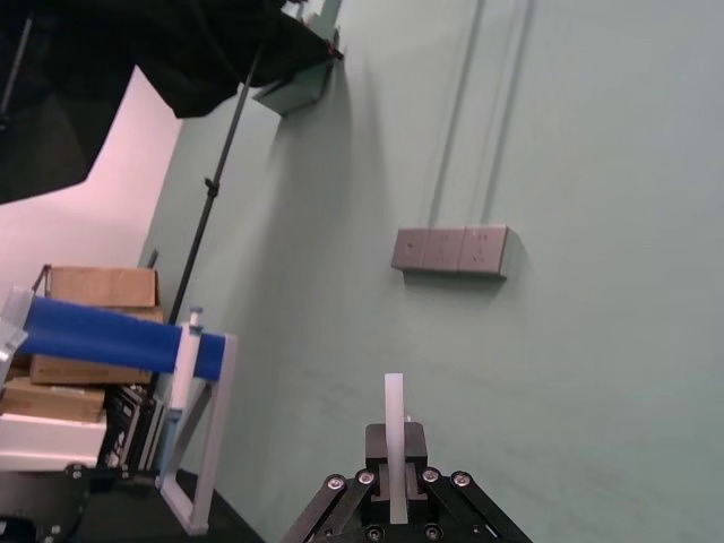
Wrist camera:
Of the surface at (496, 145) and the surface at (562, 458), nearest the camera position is the surface at (562, 458).
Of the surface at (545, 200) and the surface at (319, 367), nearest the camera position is the surface at (545, 200).
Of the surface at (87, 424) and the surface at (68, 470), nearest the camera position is the surface at (68, 470).
